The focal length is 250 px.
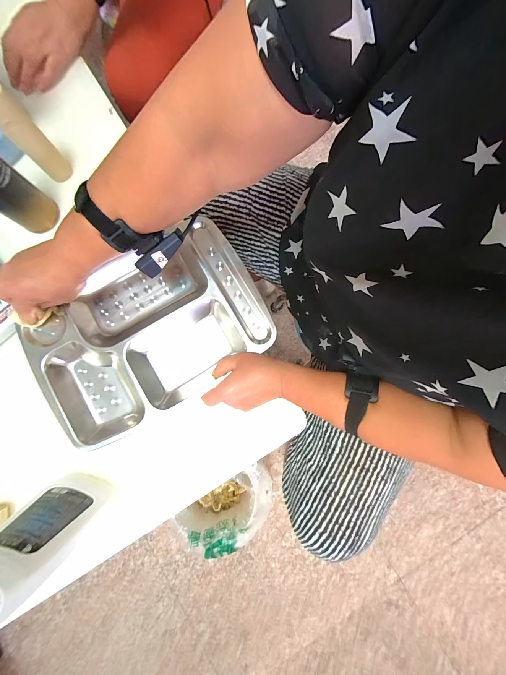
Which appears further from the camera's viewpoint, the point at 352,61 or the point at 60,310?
the point at 60,310

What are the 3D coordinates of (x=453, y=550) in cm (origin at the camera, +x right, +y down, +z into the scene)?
(58.5, 62.1, 73.7)

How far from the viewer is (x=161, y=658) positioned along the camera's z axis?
2.264 ft

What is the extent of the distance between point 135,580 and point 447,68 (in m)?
1.106

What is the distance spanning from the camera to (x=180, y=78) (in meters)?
0.191

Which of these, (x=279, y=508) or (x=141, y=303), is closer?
(x=141, y=303)

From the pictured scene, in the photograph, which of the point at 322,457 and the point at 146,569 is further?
the point at 146,569

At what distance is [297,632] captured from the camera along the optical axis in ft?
2.345

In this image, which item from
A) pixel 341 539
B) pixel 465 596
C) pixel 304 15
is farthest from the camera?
pixel 465 596

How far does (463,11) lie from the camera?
0.377 feet

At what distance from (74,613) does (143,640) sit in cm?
20.6

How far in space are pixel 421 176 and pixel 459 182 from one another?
23 mm

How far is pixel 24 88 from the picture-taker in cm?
42.8

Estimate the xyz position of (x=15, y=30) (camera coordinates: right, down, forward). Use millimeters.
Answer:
(-365, -473, 390)

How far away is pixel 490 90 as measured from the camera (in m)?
0.124

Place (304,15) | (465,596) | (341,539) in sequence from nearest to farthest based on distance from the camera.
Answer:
(304,15) < (341,539) < (465,596)

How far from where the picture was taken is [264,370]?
32.4 centimetres

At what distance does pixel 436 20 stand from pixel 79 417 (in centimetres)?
49.8

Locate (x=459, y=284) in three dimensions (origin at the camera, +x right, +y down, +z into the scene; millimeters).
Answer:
(144, -37, 176)

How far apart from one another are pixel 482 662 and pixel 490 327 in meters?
1.118

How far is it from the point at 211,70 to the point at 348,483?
0.463 metres

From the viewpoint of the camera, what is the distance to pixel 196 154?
0.739ft

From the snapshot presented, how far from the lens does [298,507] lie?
0.385 meters
